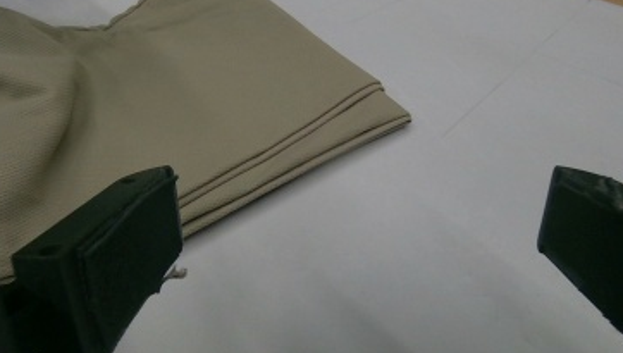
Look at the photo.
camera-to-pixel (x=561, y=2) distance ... 33.3 centimeters
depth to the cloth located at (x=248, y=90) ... 22.0 centimeters
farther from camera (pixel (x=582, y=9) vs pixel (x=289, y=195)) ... Pixel (x=582, y=9)
